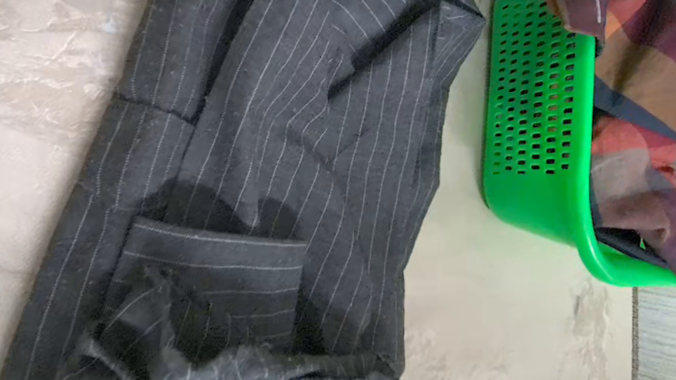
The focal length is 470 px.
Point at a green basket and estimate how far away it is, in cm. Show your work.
Pixel: (543, 61)
Endpoints: (495, 0), (597, 278)
Apparent size = √((597 - 495)² + (278 - 0)²) = 296 px
True size ≈ 21.9 cm
Depth = focal length × true size / apparent size = 470 × 21.9 / 296 = 34.8 cm
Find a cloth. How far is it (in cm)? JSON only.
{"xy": [220, 292], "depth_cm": 22.4}
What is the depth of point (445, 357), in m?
0.366
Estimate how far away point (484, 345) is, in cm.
39.6
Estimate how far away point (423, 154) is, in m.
0.336
